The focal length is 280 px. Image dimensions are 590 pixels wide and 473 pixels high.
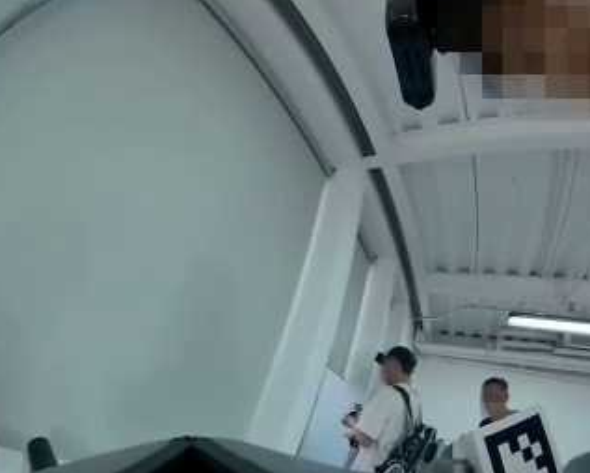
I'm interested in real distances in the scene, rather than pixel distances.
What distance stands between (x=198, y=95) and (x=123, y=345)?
964mm

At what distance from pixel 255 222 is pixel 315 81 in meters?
0.935

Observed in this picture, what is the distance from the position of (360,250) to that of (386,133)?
1.016m

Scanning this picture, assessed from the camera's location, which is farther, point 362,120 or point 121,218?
point 362,120

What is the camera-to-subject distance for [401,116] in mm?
1995

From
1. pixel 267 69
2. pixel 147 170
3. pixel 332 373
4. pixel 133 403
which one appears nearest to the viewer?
pixel 133 403

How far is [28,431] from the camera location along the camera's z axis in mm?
333

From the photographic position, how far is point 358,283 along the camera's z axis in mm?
2507

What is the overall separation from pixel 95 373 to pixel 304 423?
3.588 feet

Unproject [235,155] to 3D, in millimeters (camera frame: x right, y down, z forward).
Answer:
(-235, -349, 1191)

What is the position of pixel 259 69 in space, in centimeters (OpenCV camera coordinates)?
(-13.6, -90.9, 149.6)

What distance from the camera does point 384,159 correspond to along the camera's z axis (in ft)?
6.726

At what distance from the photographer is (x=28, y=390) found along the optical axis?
0.364 metres

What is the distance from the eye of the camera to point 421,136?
6.505 feet

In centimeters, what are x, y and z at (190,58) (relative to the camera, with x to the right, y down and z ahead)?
(-35.7, -74.0, 103.6)

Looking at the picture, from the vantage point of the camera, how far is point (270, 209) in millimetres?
1383

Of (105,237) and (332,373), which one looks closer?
(105,237)

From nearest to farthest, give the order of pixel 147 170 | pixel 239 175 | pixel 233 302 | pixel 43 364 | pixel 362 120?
1. pixel 43 364
2. pixel 147 170
3. pixel 233 302
4. pixel 239 175
5. pixel 362 120

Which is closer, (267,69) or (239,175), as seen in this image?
(239,175)

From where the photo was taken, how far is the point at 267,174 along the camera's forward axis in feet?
4.581

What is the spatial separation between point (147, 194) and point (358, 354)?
211.2 cm

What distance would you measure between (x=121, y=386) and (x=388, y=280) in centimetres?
246.7

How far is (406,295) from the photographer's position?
3391 millimetres
